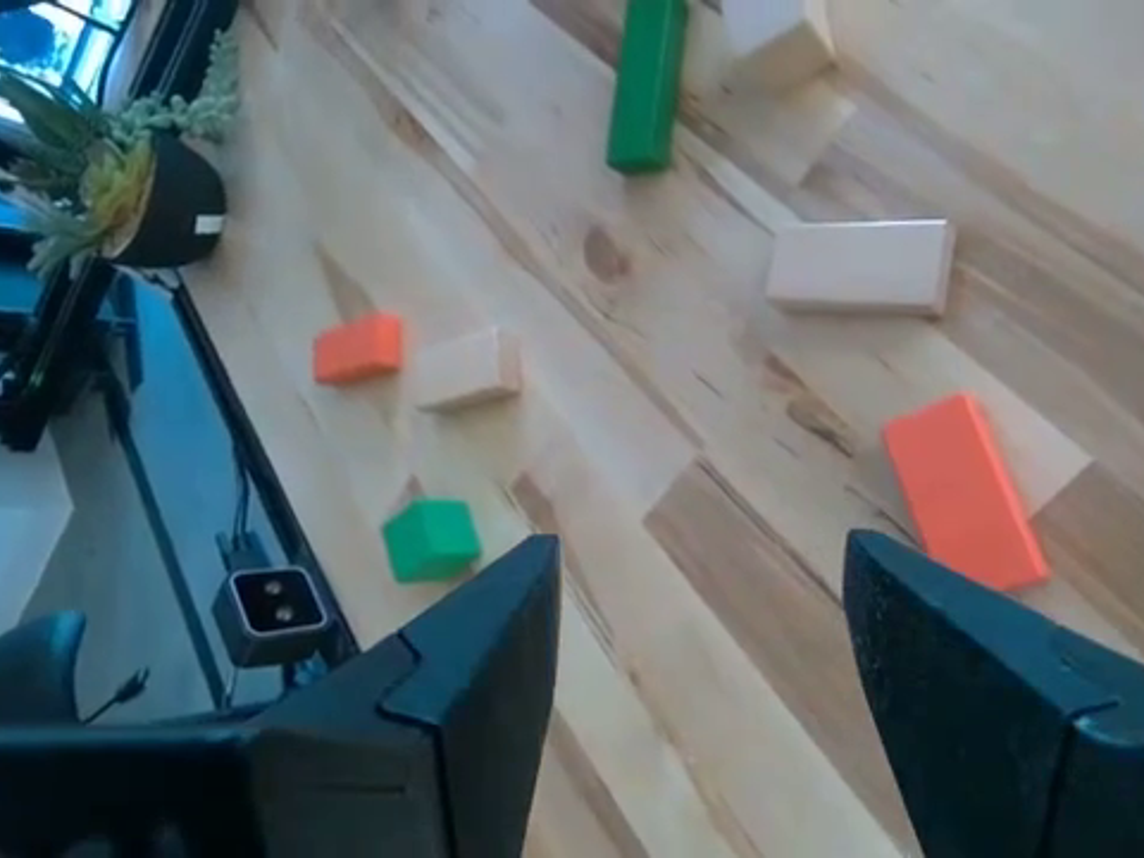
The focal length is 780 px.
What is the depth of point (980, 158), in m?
0.26
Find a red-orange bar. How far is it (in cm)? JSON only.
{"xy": [968, 487], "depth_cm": 23.7}
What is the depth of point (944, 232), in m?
0.25
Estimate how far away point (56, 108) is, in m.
0.51
